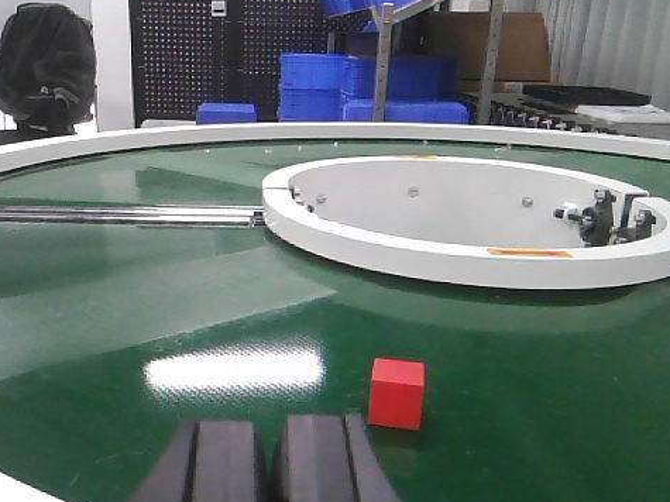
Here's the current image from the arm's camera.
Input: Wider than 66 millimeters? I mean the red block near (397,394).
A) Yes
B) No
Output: B
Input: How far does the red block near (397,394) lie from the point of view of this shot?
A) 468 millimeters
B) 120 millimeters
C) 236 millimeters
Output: A
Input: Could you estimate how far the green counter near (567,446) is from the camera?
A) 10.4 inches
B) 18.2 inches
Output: B
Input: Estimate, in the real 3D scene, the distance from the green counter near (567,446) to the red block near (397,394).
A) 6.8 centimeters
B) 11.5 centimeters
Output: B
